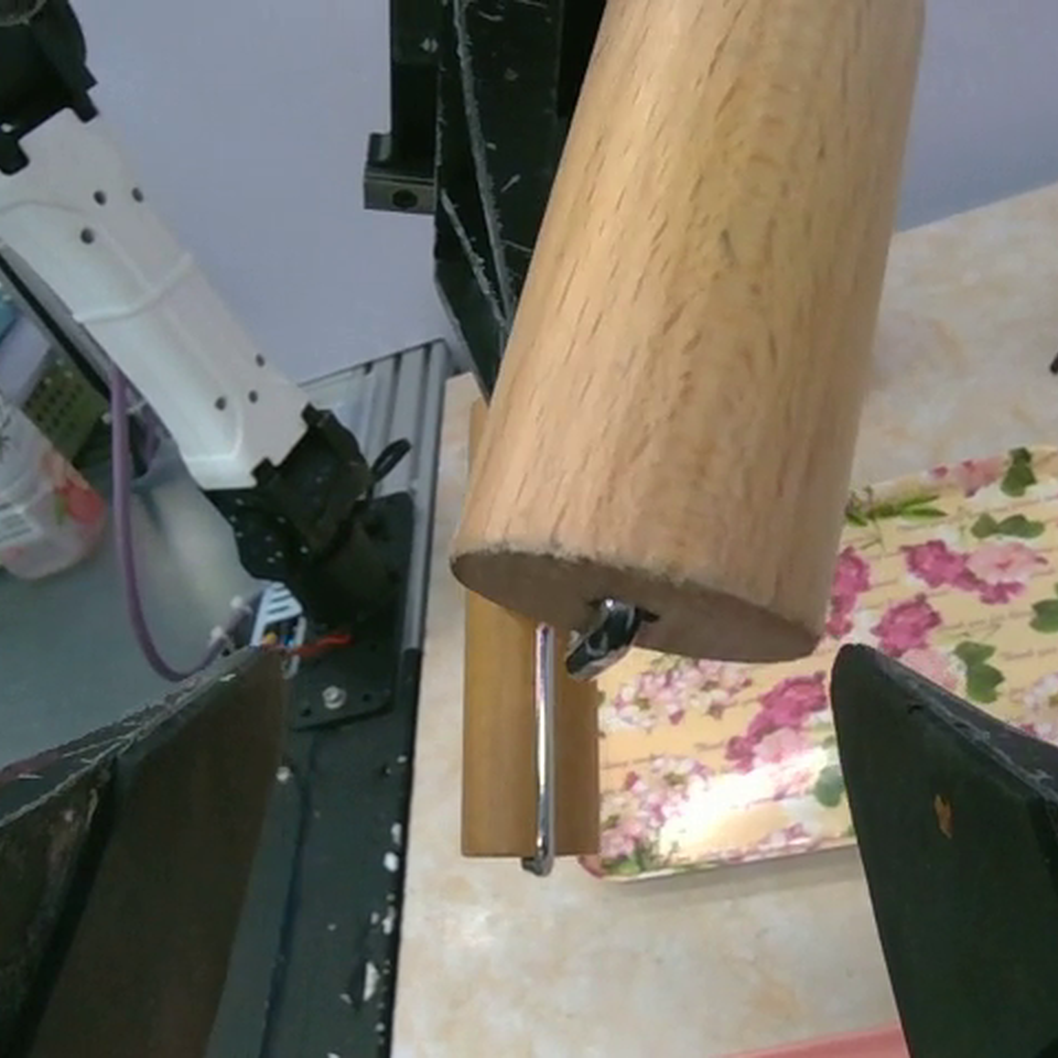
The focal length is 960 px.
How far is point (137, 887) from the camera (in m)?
0.10
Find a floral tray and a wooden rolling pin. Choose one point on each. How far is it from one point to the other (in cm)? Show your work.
Floral tray: at (995, 589), depth ~ 49.4 cm
Wooden rolling pin: at (657, 490), depth ~ 7.0 cm
Offset across the image ~ 21.0 cm
Depth offset = 49.4 - 7.0 = 42.4 cm
Total distance = sqrt(offset across the image**2 + depth offset**2) = sqrt(21.0**2 + 42.4**2) = 47.3 cm
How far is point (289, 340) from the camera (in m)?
0.86
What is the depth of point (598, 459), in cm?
7.1
